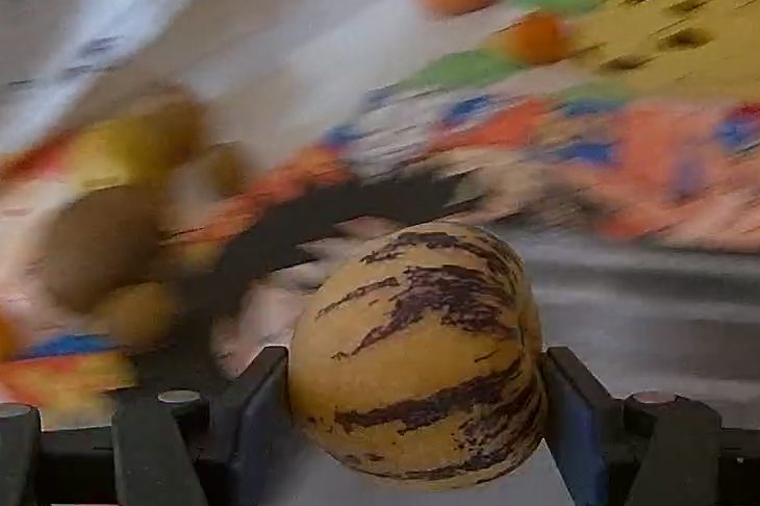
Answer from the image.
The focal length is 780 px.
Is the purple-striped melon too wide for a 1.8 cm grip?
Answer: Yes
When the purple-striped melon is moved to the small orange seen at column 538, row 40, does it go right or left in the photo?
Answer: Right
To reach the kiwi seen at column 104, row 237, which way would the purple-striped melon need to slide across the image, right or left?
Answer: Left
Take the kiwi as the reference point: in the frame, is the small orange seen at column 538, row 40 up or down from it?
Answer: Up
vertically in the picture, does the purple-striped melon go down or up to reach the small orange seen at column 538, row 40?
Answer: Up
